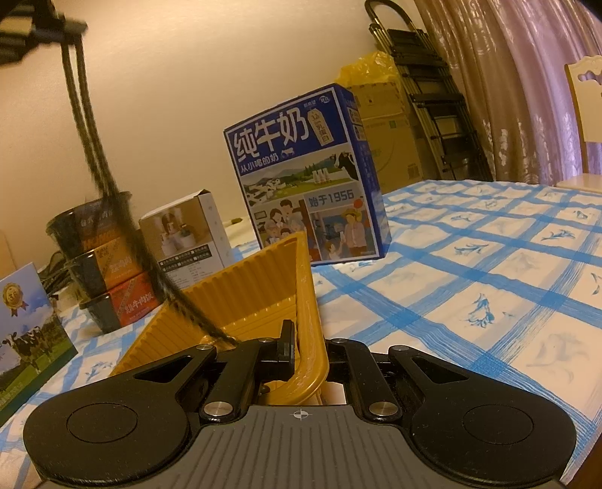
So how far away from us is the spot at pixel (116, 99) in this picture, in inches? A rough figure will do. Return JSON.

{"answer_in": 39}

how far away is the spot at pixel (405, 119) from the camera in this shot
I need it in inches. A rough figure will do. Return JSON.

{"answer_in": 35}

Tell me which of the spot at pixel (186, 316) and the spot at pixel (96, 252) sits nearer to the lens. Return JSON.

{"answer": "spot at pixel (186, 316)"}

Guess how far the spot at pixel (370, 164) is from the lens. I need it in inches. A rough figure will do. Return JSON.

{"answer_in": 17}

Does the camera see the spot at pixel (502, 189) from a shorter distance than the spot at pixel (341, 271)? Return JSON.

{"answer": false}

